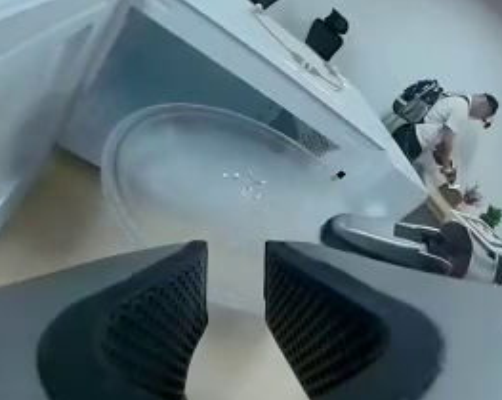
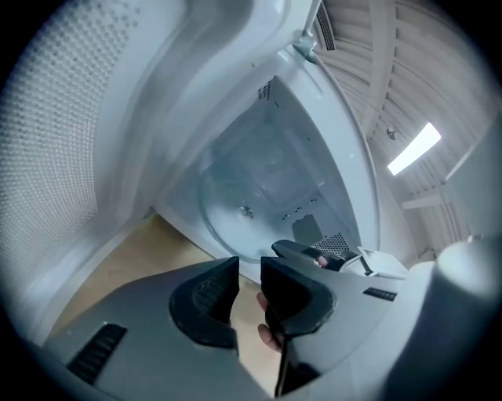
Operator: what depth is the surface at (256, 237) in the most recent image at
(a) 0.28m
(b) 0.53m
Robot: (a)
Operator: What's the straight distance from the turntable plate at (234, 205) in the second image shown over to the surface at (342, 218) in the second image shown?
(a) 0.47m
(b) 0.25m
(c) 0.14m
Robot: (b)
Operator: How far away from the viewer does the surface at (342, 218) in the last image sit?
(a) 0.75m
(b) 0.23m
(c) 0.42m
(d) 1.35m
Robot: (b)
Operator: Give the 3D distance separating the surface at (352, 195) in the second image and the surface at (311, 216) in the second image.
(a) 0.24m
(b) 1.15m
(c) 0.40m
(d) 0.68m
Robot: (a)
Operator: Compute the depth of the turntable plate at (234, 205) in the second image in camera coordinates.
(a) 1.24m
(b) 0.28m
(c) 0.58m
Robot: (b)
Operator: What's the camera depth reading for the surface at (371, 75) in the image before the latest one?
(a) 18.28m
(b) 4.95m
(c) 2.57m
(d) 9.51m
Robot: (c)
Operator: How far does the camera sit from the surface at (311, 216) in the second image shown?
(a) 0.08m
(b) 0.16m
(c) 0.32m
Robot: (c)
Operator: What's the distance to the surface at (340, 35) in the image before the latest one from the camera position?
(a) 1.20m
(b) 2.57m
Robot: (b)
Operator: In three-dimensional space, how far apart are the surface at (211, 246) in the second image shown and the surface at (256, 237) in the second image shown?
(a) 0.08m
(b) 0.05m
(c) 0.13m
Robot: (c)
